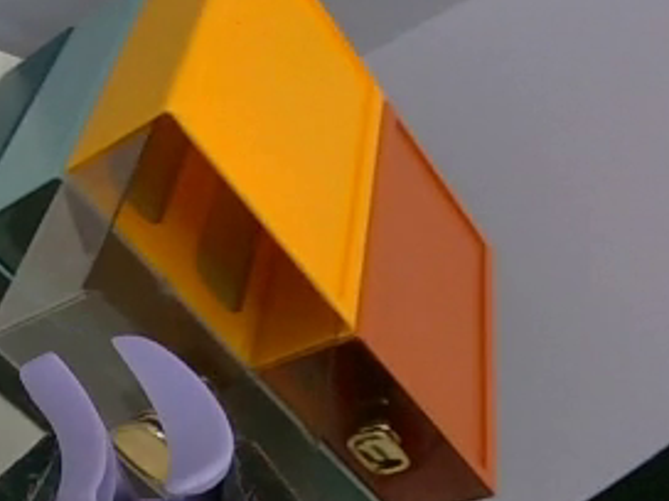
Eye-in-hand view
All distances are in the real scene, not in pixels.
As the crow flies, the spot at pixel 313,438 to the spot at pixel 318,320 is 9 centimetres.
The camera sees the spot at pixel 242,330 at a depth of 55 centimetres.
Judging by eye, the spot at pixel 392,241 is 61 centimetres from the camera.
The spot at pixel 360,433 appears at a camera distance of 57 centimetres.
